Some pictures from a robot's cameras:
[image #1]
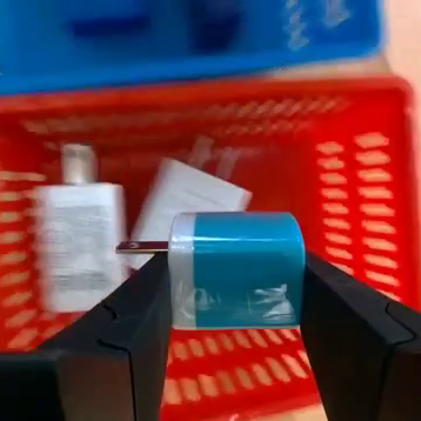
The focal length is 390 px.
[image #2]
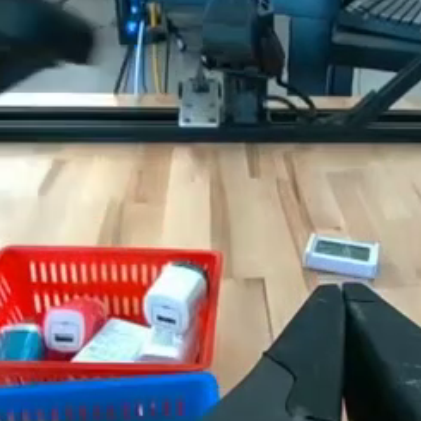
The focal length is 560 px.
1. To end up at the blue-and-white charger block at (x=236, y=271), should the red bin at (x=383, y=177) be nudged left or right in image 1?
left
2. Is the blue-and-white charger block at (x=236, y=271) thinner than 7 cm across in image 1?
yes
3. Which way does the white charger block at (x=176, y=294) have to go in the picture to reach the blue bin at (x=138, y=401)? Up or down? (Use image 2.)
down
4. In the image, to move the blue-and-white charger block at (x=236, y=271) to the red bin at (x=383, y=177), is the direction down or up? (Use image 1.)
up
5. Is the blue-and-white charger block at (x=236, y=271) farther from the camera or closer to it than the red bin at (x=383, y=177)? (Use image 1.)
closer
